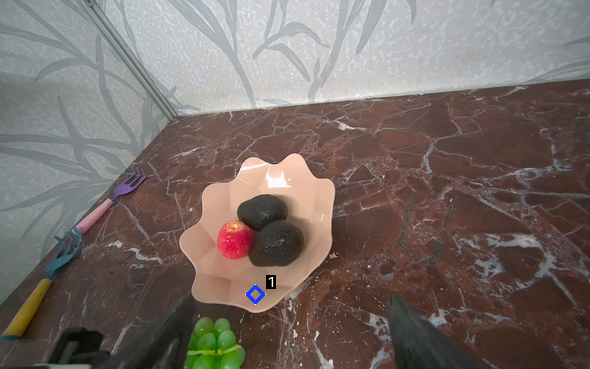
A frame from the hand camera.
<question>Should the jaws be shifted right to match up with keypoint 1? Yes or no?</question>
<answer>No</answer>
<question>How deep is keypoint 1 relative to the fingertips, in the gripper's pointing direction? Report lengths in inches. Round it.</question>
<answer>5</answer>
